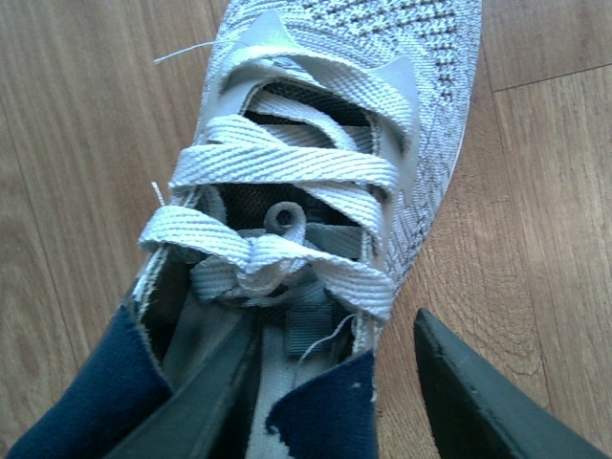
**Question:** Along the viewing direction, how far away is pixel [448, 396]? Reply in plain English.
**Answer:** Looking through the camera, pixel [448, 396] is about 7.6 centimeters away.

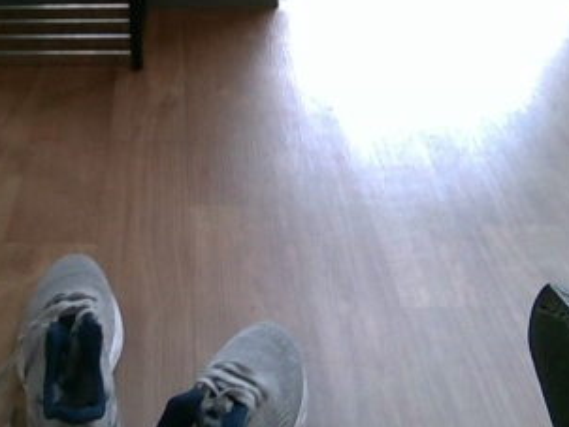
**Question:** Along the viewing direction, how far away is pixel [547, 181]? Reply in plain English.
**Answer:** Looking through the camera, pixel [547, 181] is about 102.4 centimeters away.

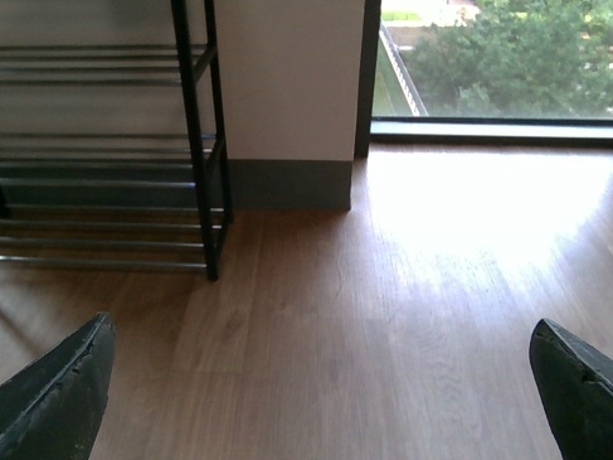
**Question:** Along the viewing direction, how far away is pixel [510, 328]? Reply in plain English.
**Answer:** Looking through the camera, pixel [510, 328] is about 81.2 centimeters away.

